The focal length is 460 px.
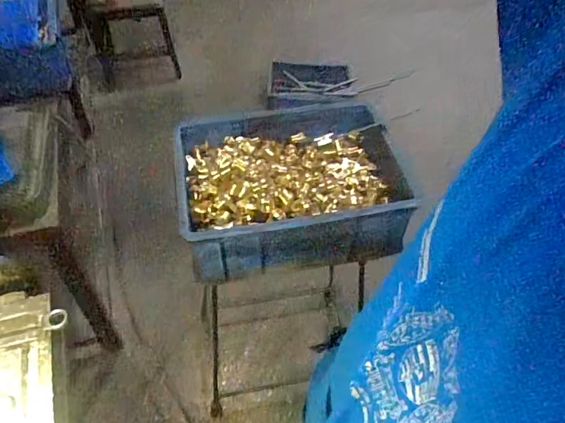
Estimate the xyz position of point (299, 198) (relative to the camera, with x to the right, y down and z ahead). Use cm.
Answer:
(3.1, -2.3, 80.7)

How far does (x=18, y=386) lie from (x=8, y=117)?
713 mm

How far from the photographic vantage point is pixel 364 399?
1.134ft

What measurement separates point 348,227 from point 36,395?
20.39 inches

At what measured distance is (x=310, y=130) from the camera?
957mm

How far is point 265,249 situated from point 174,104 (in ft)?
1.07

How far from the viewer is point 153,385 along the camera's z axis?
4.307 feet

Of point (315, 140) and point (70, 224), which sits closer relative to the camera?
point (315, 140)

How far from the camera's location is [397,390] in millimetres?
316

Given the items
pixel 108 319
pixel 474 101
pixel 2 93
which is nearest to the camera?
pixel 474 101

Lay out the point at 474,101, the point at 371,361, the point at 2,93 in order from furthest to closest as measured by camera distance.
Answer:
the point at 2,93 → the point at 474,101 → the point at 371,361

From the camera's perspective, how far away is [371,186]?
2.877 ft

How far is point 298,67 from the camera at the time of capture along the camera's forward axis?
88.4cm

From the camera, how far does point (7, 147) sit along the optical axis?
1.04 m

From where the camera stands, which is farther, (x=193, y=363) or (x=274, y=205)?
(x=193, y=363)

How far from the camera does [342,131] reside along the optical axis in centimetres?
94.5

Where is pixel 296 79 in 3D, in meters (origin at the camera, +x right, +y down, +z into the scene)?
(0.026, -0.255, 0.897)

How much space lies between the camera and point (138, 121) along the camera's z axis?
2.947 ft

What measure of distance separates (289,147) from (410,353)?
65.1cm

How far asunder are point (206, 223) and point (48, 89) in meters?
0.56

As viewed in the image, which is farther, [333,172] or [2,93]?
[2,93]

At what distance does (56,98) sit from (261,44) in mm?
552

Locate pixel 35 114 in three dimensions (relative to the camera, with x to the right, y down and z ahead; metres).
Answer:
(-0.568, -0.222, 1.053)
